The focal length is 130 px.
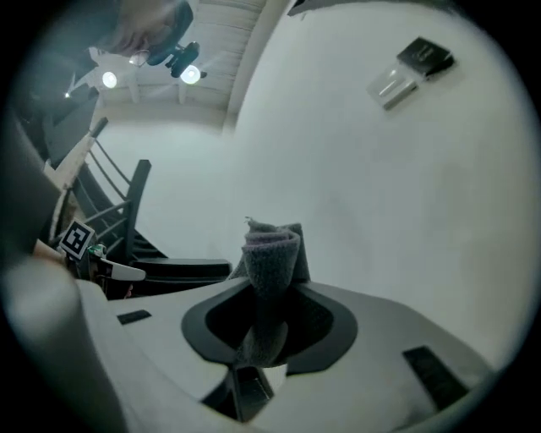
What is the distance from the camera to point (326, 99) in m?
0.273

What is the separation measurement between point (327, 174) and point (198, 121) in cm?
404.8

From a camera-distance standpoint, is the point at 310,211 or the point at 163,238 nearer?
the point at 310,211

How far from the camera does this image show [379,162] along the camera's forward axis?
0.176 metres

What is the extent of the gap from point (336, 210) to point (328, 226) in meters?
0.043

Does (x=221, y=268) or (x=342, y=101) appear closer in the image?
(x=342, y=101)

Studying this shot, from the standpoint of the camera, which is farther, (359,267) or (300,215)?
(300,215)

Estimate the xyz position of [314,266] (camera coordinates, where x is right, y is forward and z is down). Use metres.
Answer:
(0.116, 0.313, 0.153)

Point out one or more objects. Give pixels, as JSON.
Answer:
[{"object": "cloth", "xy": [271, 259]}]

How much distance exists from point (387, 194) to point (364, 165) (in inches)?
2.80

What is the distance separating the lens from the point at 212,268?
4.461 feet

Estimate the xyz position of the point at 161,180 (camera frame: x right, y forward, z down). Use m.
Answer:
(-2.178, 2.022, -0.579)

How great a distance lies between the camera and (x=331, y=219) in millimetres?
275

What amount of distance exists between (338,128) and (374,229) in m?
0.241

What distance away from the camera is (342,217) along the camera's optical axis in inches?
9.80

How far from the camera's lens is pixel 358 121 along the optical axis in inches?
7.92

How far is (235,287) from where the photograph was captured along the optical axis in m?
0.077

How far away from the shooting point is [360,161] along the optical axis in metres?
0.210
